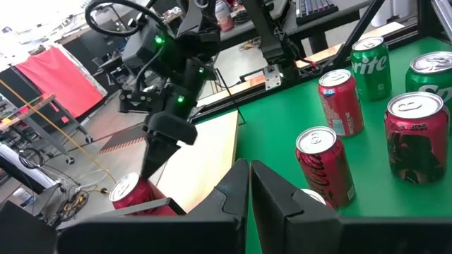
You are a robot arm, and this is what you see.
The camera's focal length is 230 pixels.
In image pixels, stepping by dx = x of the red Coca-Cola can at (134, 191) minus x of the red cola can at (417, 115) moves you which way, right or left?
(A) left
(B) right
A
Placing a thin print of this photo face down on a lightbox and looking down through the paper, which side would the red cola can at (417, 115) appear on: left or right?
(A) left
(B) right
A
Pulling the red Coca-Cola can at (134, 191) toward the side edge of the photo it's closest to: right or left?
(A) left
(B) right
A
